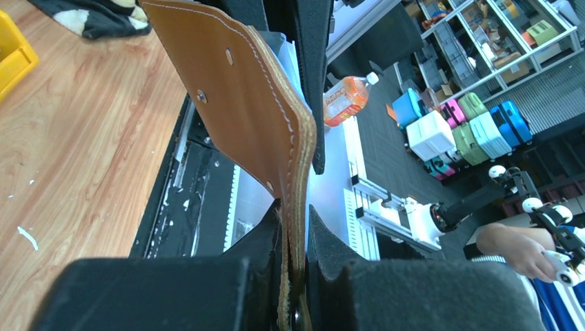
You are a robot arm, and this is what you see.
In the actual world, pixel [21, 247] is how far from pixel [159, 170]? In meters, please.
Close to 0.20 meters.
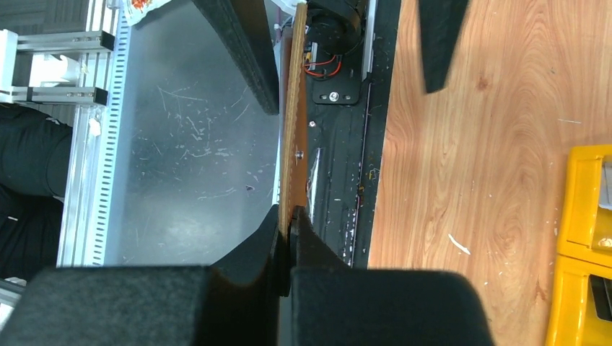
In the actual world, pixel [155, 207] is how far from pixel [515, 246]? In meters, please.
Close to 0.55 meters.
